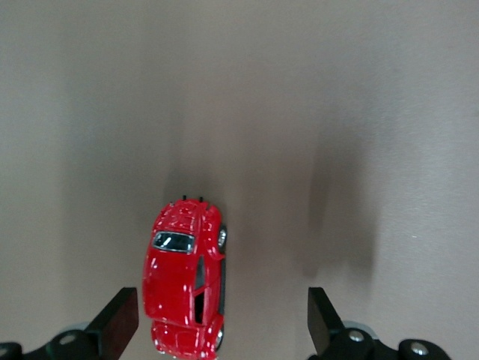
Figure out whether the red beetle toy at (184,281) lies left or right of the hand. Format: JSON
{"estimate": "left"}
